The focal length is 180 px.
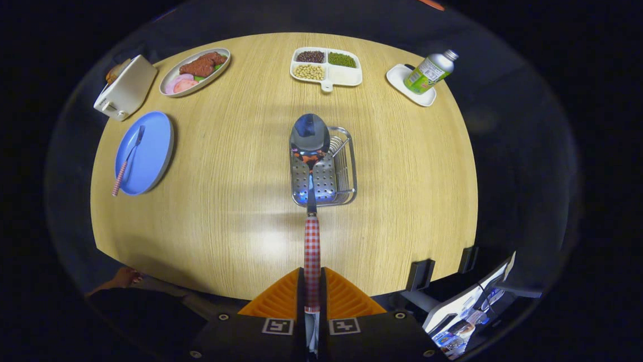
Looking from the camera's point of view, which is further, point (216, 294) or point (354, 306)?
point (216, 294)

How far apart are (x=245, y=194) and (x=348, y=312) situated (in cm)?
25.8

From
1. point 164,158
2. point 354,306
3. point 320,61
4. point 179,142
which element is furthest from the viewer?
point 320,61

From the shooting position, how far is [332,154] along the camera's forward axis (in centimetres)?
29.6

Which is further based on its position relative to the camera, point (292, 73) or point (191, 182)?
point (292, 73)

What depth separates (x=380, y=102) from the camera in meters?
0.339

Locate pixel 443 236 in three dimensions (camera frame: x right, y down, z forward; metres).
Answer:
(0.266, 0.129, 0.317)

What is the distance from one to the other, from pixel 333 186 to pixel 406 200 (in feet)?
0.470

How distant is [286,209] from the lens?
11.21 inches

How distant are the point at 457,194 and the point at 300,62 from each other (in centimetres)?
48.5

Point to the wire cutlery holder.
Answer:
[336, 180]

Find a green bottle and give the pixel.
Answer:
(429, 72)

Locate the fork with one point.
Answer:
(128, 161)

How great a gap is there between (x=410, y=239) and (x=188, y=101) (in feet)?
1.884

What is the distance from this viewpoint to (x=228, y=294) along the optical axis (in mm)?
248

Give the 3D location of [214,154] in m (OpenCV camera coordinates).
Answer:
(-0.189, -0.058, 0.285)

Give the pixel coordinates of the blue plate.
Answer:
[151, 160]

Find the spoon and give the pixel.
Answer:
[311,155]

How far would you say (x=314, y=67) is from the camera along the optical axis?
0.326 metres

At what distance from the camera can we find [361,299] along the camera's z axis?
81mm

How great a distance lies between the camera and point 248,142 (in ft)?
0.969

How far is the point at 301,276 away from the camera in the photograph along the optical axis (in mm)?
117

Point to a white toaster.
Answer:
[124, 88]
